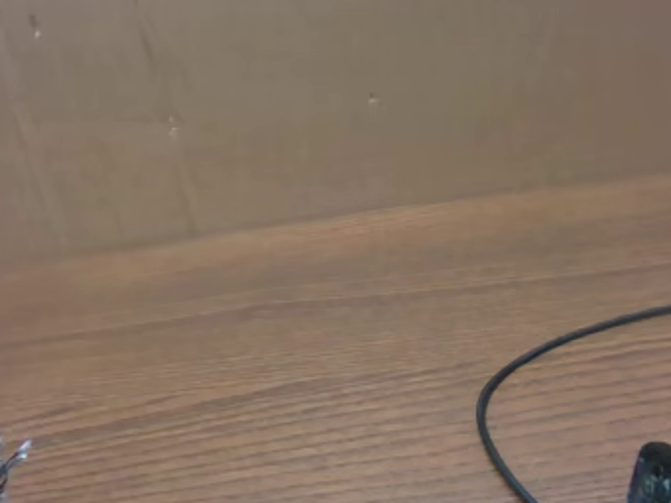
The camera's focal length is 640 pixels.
depth at point 329,203	64 centimetres.
camera range gap point 542,118 over point 477,270	9 centimetres.
point 650,344 z-depth	39 centimetres.
farther from camera (point 302,217 vs point 158,393)	Point 302,217.
point 498,32 depth	56 centimetres.
spatial distance point 542,118 to point 302,217	25 centimetres.
